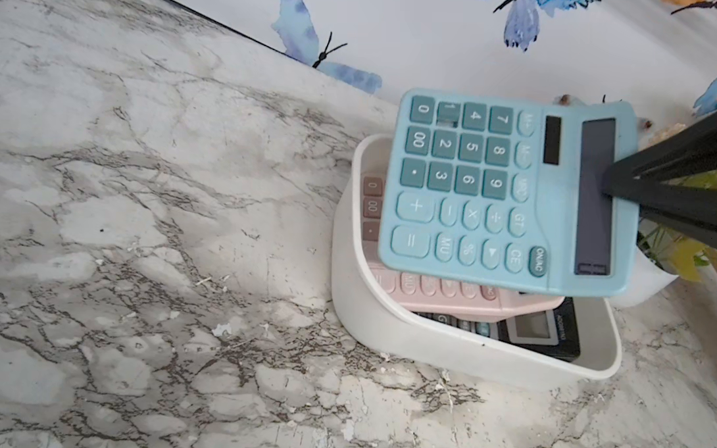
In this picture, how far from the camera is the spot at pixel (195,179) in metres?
Maybe 0.334 m.
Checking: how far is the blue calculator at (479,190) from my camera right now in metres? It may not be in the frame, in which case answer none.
The depth is 0.260 m.
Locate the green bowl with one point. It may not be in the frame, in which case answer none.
none
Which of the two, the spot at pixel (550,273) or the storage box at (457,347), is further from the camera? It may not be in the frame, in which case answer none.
My answer is the storage box at (457,347).
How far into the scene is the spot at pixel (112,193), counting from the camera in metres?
Looks like 0.294 m.
